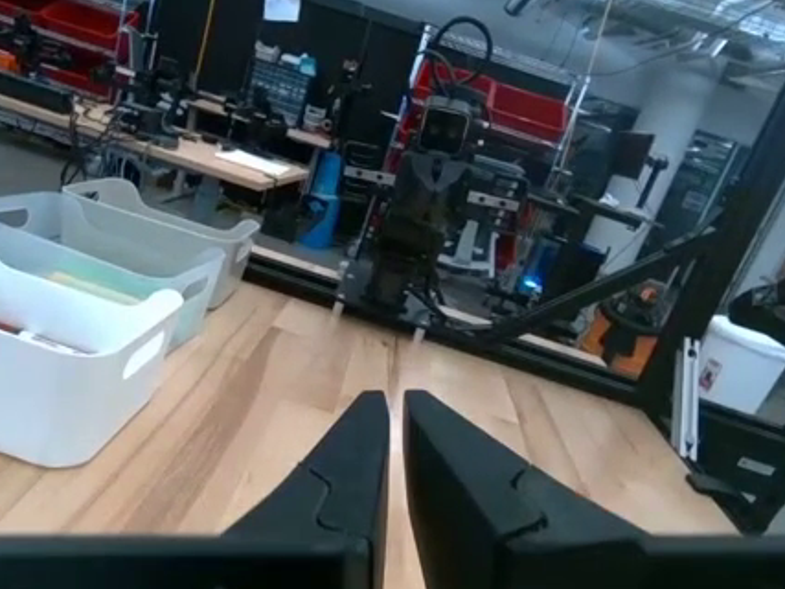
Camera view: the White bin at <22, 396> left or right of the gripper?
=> Left.
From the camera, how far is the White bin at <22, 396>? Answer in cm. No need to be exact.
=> 34 cm.
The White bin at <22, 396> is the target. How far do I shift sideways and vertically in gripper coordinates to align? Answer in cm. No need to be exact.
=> 20 cm left, 10 cm down.
